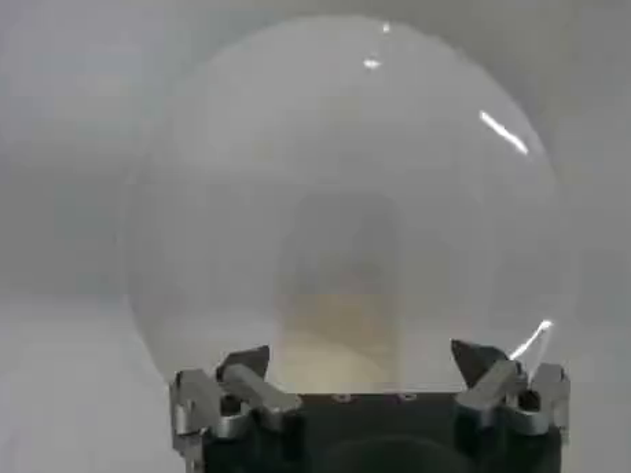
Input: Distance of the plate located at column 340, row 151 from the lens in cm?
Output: 32.5cm.
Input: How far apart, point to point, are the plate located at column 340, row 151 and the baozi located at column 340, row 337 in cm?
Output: 13.2cm.
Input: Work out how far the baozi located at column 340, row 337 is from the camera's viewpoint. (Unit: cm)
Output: 31.1cm.
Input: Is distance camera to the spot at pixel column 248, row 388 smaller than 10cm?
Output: No.
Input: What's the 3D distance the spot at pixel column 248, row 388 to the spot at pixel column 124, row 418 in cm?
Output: 19.9cm.
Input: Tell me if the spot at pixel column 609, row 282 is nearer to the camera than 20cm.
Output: No.
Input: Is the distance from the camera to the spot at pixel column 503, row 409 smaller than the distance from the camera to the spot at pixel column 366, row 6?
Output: Yes.
